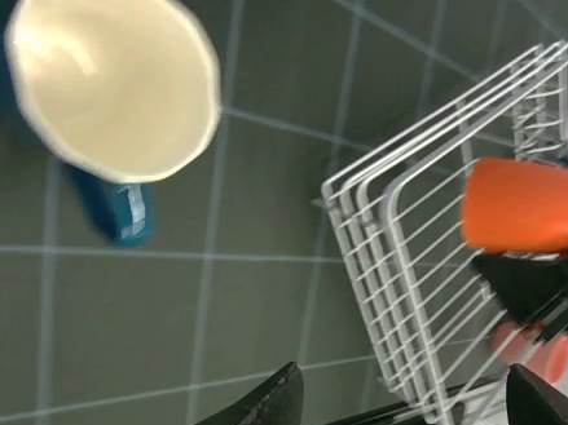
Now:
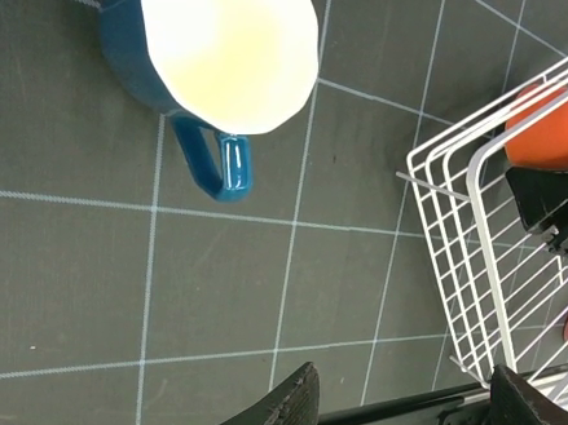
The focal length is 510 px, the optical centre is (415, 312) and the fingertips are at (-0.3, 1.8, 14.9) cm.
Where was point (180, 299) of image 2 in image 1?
[83, 342]
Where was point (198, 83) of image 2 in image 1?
[90, 126]
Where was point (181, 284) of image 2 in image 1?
[84, 327]
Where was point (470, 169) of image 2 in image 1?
[388, 196]
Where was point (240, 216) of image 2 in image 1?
[146, 252]
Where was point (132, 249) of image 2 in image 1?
[23, 294]
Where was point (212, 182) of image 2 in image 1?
[110, 227]
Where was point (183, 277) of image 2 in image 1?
[85, 319]
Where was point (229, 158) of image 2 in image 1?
[125, 205]
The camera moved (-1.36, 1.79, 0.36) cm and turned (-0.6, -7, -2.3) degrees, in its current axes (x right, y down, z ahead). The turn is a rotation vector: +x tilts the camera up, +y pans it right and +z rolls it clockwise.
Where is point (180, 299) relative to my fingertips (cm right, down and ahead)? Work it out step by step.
In image 1: (83, 342)
Lens distortion: small
With the camera's turn undone = (83, 342) rotated by (0.6, 7, 2.3) degrees = (165, 324)
Parallax in y = 324 - 299 = 25 px
Pixels from centre = 324 - 312 = 12 px
Depth = (focal length * move down - pixels from centre * move ahead) / parallax = (510 * 1.79 - 12 * 0.36) / 25 = (912.9 - 4.32) / 25 = 908.58 / 25 = 36.3 cm
Right of the camera = (x - centre x) * depth / focal length = (180 - 415) * 36.3 / 510 = -16.7 cm
Down from the camera = (y - centre y) * depth / focal length = (299 - 312) * 36.3 / 510 = -0.9 cm
Offset = (right, down, depth) - fingertips = (-16.7, -0.9, 36.3) - (-0.3, 1.8, 14.9) = (-16.4, -2.7, 21.4) cm
Is that point where the fingertips would close? no
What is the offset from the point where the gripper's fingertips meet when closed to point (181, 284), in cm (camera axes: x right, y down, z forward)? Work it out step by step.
In image 1: (84, 327)
Lens distortion: small
With the camera's turn undone = (84, 327) rotated by (0.6, 7, 2.3) degrees = (166, 310)
Parallax in y = 310 - 284 = 26 px
Pixels from centre = 310 - 312 = -2 px
Depth = (focal length * move down - pixels from centre * move ahead) / parallax = (510 * 1.79 - (-2) * 0.36) / 26 = (912.9 - (-0.72)) / 26 = 913.62 / 26 = 35.1 cm
Right of the camera ≈ -16.3 cm
Down from the camera ≈ -2.0 cm
Offset = (right, down, depth) - fingertips = (-16.3, -2.0, 35.1) - (-0.3, 1.8, 14.9) = (-16.0, -3.8, 20.2) cm
Is that point where the fingertips would close? no
